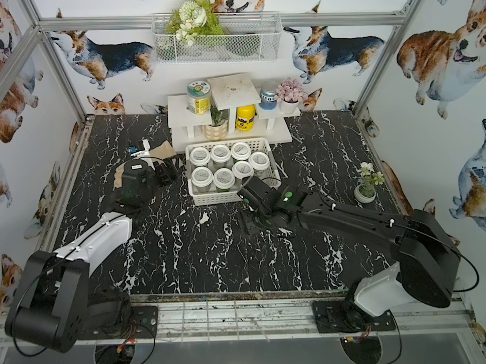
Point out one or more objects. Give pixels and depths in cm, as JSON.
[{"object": "pink flower pot", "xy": [289, 93], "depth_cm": 94.3}, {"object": "green fern white flowers", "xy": [197, 18], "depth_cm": 78.7}, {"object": "blue white can", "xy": [267, 101], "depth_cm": 100.1}, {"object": "woven pot green plant", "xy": [217, 129], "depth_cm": 107.9}, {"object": "green yellow tin can", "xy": [199, 92], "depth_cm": 96.4}, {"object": "white tiered shelf", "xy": [236, 115], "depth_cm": 108.6}]
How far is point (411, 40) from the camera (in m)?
0.960
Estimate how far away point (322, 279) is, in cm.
82.1
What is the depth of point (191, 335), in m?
0.741
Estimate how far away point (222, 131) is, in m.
1.101
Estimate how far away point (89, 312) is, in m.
0.527
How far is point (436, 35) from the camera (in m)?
0.859
